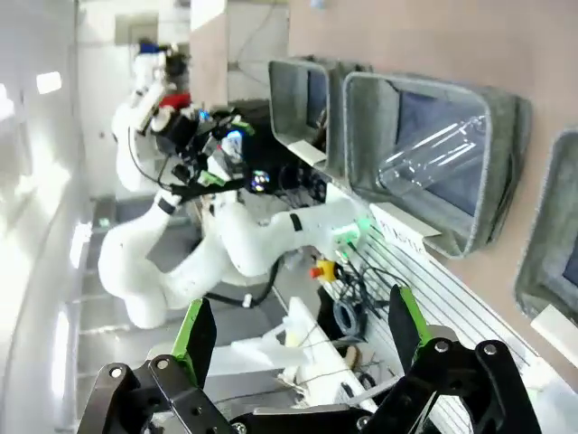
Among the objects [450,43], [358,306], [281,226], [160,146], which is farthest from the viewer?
[358,306]

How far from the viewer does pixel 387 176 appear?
0.538 m

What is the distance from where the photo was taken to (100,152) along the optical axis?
16.281ft

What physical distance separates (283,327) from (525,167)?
1.109 m

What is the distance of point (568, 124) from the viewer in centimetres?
28.2

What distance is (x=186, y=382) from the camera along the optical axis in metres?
0.085

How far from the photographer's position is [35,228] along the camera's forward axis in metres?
3.072

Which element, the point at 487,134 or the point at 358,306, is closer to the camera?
the point at 487,134

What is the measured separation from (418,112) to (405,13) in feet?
0.633

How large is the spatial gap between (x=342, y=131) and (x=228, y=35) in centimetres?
169.2

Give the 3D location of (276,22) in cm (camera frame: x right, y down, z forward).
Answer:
(-11.3, -140.1, 199.8)

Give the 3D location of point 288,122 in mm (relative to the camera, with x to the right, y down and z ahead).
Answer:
(-13, -281, 891)

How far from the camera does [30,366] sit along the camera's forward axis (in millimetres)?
2059

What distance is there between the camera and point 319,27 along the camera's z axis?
75.5 cm

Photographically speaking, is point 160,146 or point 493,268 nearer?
point 493,268

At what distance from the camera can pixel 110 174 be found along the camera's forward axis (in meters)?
5.268

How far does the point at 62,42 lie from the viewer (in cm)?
361.5

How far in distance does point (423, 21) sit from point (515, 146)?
279 mm

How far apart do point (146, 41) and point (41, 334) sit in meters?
4.223

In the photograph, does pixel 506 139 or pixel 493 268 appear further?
pixel 493 268

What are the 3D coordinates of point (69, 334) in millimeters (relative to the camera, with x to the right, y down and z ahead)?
(-2493, 1250, 2925)

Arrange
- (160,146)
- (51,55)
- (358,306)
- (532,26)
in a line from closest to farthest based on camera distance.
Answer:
(532,26), (160,146), (358,306), (51,55)

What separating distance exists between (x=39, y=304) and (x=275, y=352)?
3.135m
